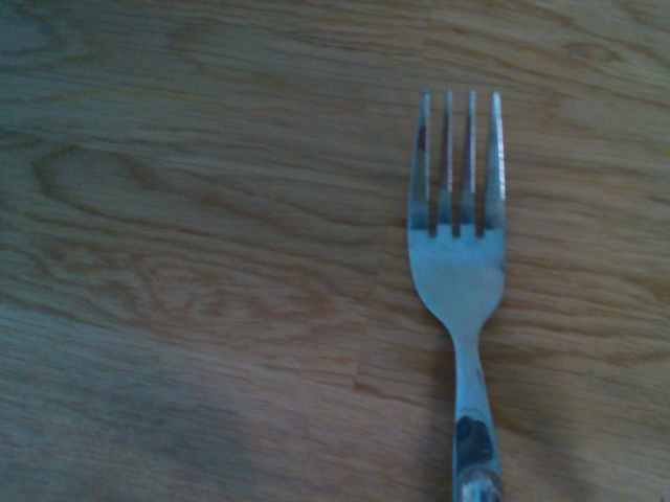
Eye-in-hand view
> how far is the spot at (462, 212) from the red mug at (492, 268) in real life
The camera can't see the red mug from here.
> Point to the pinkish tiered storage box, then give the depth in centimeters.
I don't see the pinkish tiered storage box anywhere in the frame.
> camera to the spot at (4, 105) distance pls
It's 20.0 cm away.
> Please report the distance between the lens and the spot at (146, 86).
Approximately 20.1 cm.
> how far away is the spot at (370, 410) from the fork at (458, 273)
Roughly 4.5 cm.
